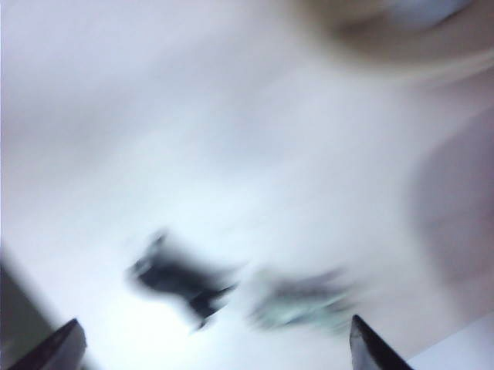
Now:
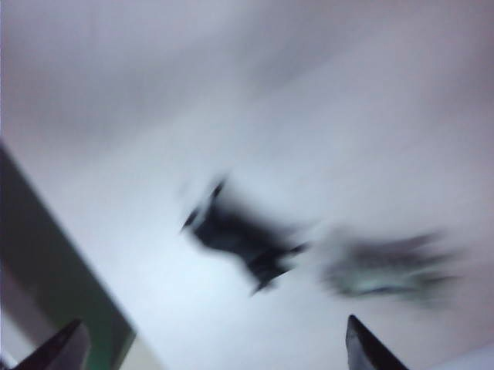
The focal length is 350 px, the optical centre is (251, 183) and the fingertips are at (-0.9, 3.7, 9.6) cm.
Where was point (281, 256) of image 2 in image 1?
[214, 296]
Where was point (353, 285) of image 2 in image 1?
[274, 318]
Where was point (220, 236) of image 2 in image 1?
[163, 280]
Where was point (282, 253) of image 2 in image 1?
[215, 294]
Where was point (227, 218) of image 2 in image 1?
[169, 264]
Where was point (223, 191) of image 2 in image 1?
[165, 241]
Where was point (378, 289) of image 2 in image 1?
[295, 320]
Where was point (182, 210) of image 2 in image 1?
[128, 260]
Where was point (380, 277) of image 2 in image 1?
[297, 309]
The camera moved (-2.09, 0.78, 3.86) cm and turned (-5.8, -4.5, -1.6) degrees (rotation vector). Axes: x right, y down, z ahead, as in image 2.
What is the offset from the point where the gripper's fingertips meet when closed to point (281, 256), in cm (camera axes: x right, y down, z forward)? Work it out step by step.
In image 1: (214, 296)
Lens distortion: small
With the camera's turn undone = (214, 296) rotated by (5.8, 4.5, 1.6) degrees = (240, 257)
Parallax in x = 240 − 281 = -41 px
Pixels from centre = 240 − 251 = -11 px
Depth = (focal length × move right − pixels from centre × move ahead) ÷ parallax = (350 × (-2.09) − (-11) × 3.86) ÷ (-41) = (-731.5 − (-42.46)) ÷ (-41) = -689.04 ÷ (-41) = 16.8 cm
Right of the camera = (x − centre x) × depth ÷ focal length = (281 − 251) × 16.8 ÷ 350 = 1.4 cm
Down from the camera = (y − centre y) × depth ÷ focal length = (256 − 183) × 16.8 ÷ 350 = 3.5 cm
From the fingertips = (right, down, depth) − fingertips = (1.4, 3.5, 16.8) − (-0.9, 3.7, 9.6) = (2.3, -0.2, 7.2) cm
Between the fingers? no
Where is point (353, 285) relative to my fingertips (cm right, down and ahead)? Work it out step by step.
In image 1: (274, 318)
Lens distortion: small
With the camera's turn undone = (274, 318) rotated by (5.8, 4.5, 1.6) degrees = (297, 280)
Parallax in x = 297 − 353 = -56 px
Pixels from centre = 297 − 251 = 46 px
Depth = (focal length × move right − pixels from centre × move ahead) ÷ parallax = (350 × (-2.09) − 46 × 3.86) ÷ (-56) = (-731.5 − 177.56) ÷ (-56) = -909.06 ÷ (-56) = 16.2 cm
Right of the camera = (x − centre x) × depth ÷ focal length = (353 − 251) × 16.2 ÷ 350 = 4.7 cm
Down from the camera = (y − centre y) × depth ÷ focal length = (285 − 183) × 16.2 ÷ 350 = 4.7 cm
From the fingertips = (right, down, depth) − fingertips = (4.7, 4.7, 16.2) − (-0.9, 3.7, 9.6) = (5.6, 1.0, 6.6) cm
Between the fingers? no
